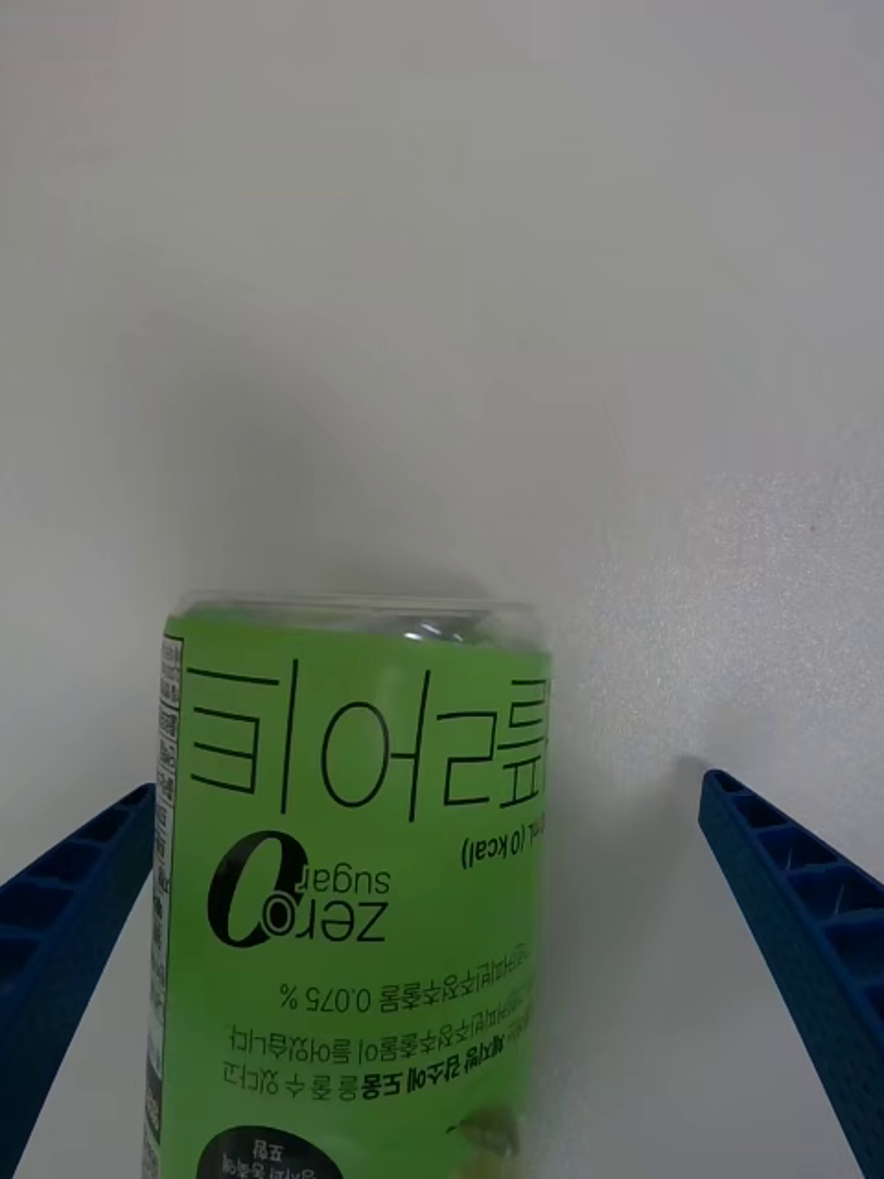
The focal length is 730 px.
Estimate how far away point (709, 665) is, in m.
0.142
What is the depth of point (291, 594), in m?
0.158
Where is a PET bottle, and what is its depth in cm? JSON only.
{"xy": [350, 883], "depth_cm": 9.3}
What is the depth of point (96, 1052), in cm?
16.4
